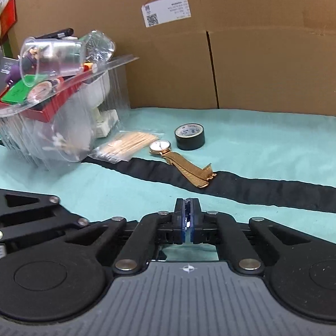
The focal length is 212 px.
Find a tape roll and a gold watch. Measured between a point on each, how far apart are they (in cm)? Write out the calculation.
Tape roll: at (190, 136), depth ≈ 26.2 cm
Gold watch: at (180, 159), depth ≈ 24.5 cm
Difference across the image ≈ 3.0 cm
Depth difference = 26.2 − 24.5 = 1.7 cm
Total distance = √(difference across the image² + depth difference²) = √(3.0² + 1.7²) = 3.4 cm
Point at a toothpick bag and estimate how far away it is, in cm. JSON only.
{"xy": [126, 145], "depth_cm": 27.7}
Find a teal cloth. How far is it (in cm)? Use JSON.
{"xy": [281, 150], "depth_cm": 23.8}
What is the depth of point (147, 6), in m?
0.271
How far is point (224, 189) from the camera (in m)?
0.200
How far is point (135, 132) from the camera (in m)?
0.303
